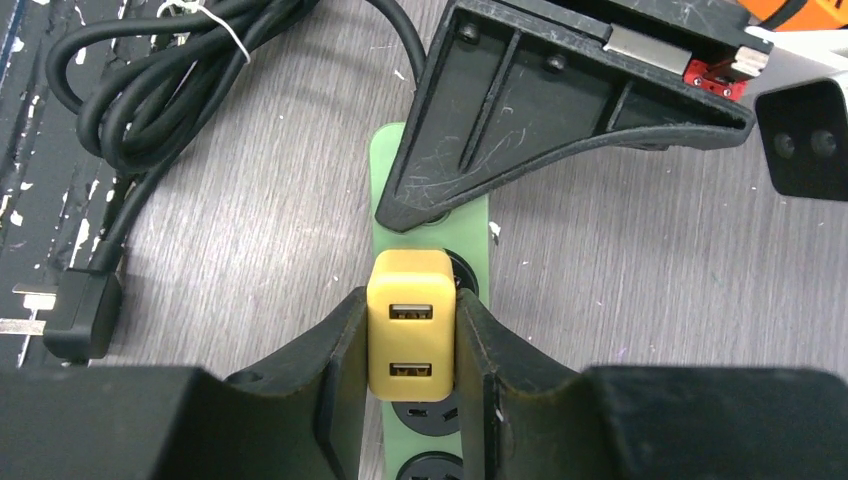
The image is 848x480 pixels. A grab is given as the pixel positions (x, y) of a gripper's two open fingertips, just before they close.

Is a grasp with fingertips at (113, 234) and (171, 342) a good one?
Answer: No

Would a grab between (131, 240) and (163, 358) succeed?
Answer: No

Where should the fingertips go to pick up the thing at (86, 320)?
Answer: [[47, 307], [146, 313]]

